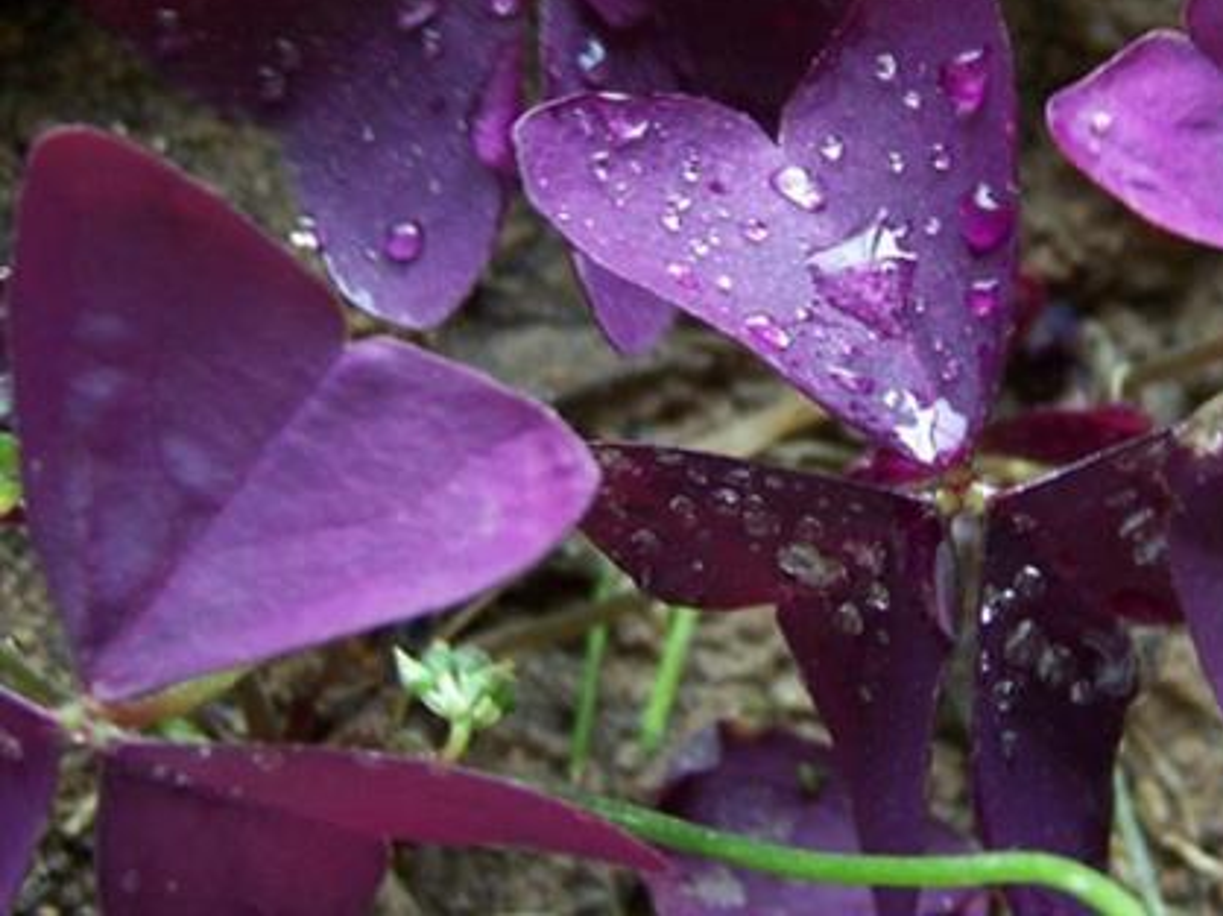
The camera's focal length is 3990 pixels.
From the dew drop at <867, 276>, how far is the purple leaf at <826, 206>, in cm?
=> 0.6 cm.
